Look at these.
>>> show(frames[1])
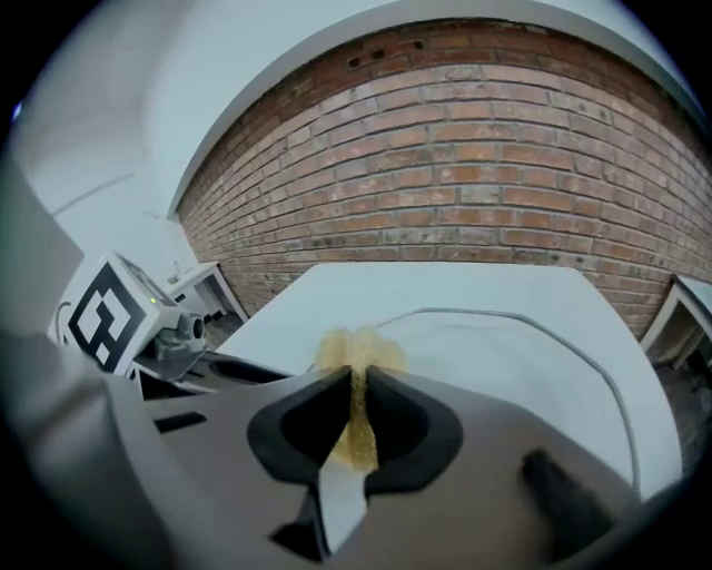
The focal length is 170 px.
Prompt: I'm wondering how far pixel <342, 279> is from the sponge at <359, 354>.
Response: 13.7 inches

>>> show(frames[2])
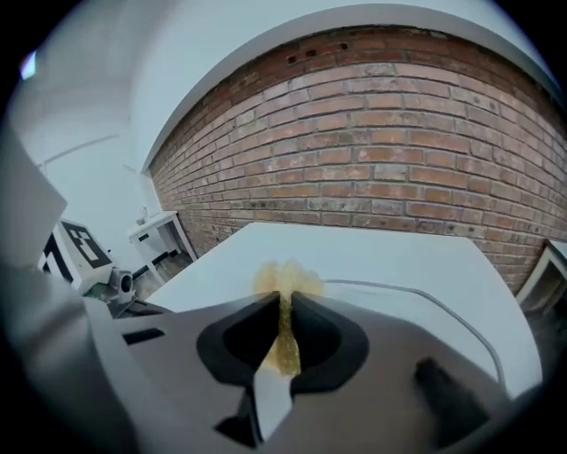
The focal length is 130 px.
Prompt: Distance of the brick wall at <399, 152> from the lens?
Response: 12.2 inches

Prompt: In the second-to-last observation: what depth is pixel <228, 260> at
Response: 44.7 inches

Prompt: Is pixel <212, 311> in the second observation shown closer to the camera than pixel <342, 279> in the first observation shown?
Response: Yes

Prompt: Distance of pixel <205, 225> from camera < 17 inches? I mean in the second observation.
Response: No

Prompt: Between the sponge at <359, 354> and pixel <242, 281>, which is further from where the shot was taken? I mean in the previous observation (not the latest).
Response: Pixel <242, 281>

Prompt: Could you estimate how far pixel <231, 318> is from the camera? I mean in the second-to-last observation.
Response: 76.2 inches

